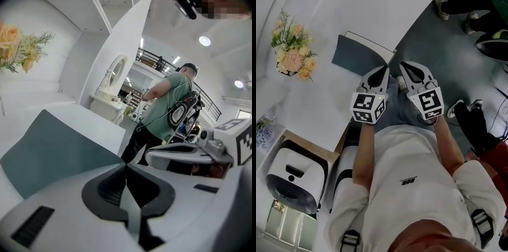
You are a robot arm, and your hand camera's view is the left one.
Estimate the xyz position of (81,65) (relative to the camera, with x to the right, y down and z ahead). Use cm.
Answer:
(-28.3, -38.9, 36.9)

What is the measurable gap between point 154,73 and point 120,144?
4.247m

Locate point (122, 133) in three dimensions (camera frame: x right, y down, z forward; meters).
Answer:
(-0.021, 0.041, 0.439)

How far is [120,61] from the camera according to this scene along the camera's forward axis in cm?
119.1

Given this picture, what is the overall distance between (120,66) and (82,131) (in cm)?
158.5

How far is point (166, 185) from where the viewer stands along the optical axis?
44 millimetres

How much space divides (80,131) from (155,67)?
484.1 cm

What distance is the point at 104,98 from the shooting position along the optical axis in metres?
1.076

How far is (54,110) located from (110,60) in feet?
3.421

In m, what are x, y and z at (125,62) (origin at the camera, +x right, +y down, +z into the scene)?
(-0.017, -1.197, 1.203)

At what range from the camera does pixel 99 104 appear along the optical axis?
3.251 ft

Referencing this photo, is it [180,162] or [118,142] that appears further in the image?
[118,142]

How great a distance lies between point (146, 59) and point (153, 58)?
0.429m

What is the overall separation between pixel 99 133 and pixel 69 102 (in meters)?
0.300

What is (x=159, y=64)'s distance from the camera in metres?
3.349

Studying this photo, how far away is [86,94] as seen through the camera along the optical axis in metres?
0.856

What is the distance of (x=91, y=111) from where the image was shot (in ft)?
1.540

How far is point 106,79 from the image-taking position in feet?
3.389

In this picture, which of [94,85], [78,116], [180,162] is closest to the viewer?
[180,162]

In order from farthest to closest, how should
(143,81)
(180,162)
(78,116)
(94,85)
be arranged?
(143,81) → (94,85) → (78,116) → (180,162)

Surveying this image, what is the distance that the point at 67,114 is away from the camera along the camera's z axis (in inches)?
11.81

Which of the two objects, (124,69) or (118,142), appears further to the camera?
(124,69)

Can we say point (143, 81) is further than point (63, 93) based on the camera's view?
Yes
